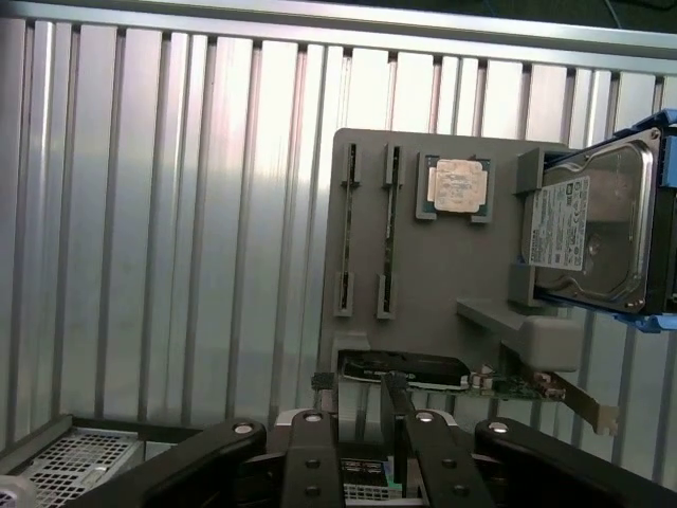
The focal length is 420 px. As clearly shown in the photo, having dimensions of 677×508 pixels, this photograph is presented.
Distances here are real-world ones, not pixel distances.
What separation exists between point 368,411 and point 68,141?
362 mm

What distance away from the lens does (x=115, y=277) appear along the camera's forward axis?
0.370 meters

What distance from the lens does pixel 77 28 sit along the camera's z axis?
368mm

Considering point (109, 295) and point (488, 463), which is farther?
point (109, 295)

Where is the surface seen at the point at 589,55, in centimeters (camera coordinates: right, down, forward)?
(22.4, -18.1, 36.6)

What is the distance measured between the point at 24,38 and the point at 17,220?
6.33 inches

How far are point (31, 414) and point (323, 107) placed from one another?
0.381 meters

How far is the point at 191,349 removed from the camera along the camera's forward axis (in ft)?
1.223

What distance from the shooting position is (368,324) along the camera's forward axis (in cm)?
36.2

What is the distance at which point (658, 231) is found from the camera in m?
0.219

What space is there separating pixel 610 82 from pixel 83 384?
54.9 cm

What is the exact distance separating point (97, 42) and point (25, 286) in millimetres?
226

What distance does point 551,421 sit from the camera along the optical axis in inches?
14.93

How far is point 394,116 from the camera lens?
14.47 inches

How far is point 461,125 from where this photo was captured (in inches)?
14.47

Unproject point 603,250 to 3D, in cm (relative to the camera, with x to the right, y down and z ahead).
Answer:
(16.0, -0.5, 24.8)

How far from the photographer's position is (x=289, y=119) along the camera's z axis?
36.7cm

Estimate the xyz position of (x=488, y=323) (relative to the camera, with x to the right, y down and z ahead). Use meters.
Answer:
(0.107, 0.046, 0.296)

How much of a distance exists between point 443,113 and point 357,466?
1.029 feet

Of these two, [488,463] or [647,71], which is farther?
[647,71]

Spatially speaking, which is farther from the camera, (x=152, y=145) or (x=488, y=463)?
(x=152, y=145)
